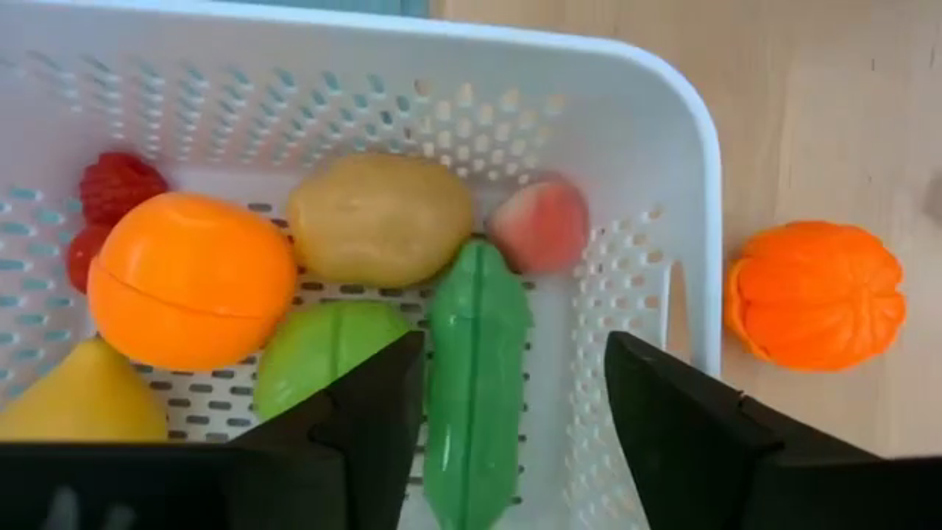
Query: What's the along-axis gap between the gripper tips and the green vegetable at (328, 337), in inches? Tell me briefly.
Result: 0.9in ahead.
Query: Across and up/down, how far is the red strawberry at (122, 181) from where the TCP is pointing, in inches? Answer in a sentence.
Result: Correction is 5.0in left and 1.2in up.
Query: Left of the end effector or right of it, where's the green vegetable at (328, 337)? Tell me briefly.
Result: Easy: left.
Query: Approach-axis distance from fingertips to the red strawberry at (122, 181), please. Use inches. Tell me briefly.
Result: 2.3in in the pointing direction.
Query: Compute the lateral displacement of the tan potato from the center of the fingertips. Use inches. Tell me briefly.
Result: For the tan potato: 1.5in left.
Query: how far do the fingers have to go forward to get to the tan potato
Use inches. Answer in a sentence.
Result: That'd be 1.6in.
